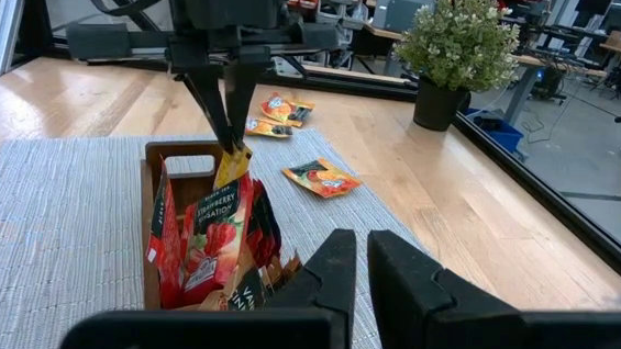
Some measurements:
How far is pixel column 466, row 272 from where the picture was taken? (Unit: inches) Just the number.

12.6

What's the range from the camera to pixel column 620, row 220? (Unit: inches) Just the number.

80.5

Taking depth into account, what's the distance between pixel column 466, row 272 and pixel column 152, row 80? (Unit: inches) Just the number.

21.3

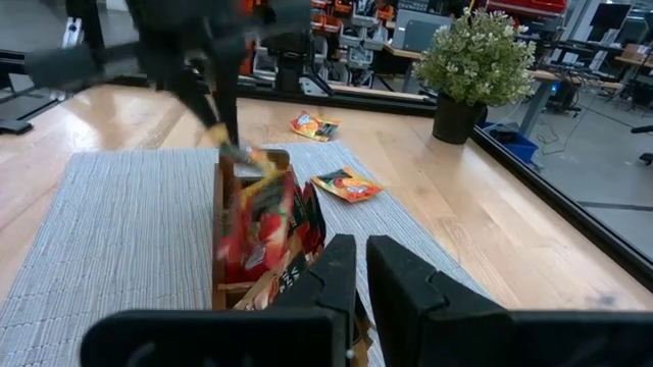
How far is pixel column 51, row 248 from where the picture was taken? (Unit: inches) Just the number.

10.6

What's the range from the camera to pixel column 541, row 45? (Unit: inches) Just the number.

126.1

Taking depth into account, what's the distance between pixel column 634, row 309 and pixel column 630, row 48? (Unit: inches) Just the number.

187.6

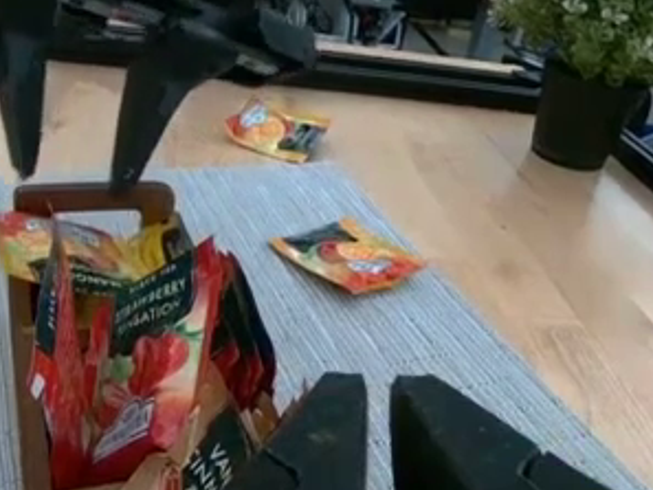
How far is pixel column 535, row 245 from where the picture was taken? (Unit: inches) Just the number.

19.0

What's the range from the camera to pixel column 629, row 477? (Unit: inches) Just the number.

12.0

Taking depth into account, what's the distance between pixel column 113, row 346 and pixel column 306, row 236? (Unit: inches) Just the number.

8.6

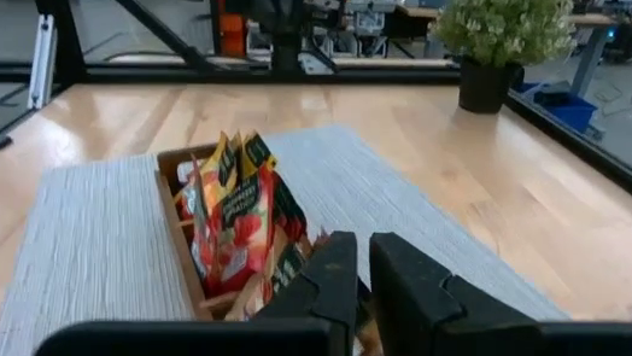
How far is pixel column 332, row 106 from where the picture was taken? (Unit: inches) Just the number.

24.0

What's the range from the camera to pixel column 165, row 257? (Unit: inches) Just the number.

12.4

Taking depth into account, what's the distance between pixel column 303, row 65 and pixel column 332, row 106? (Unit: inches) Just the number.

5.4

